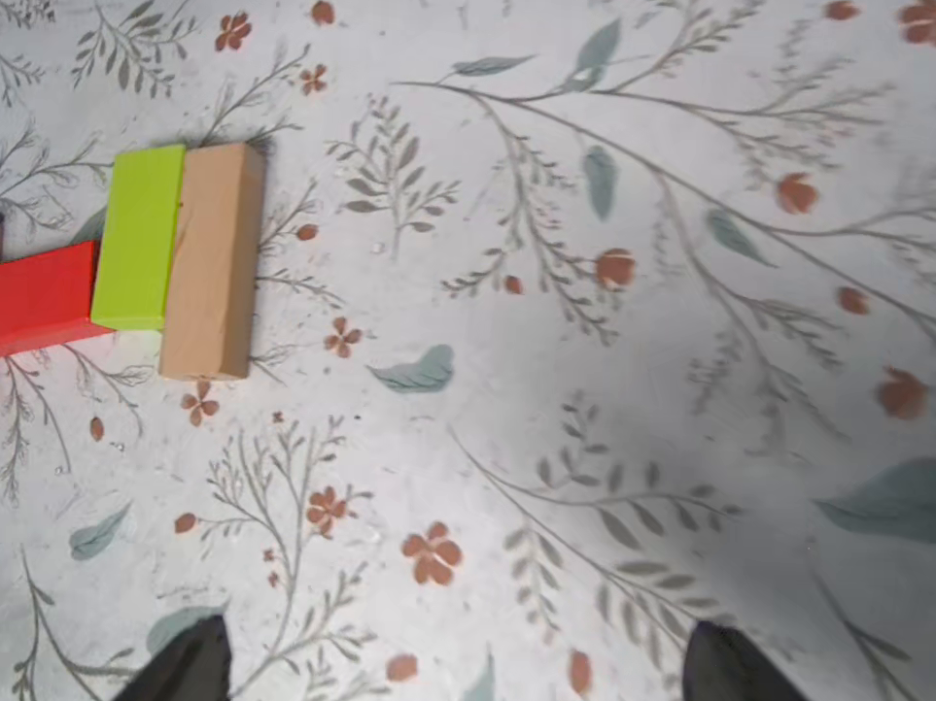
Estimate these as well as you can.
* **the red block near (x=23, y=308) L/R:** Left.
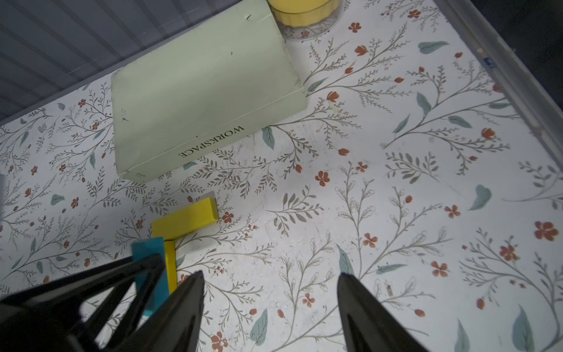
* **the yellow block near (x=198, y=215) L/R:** Left.
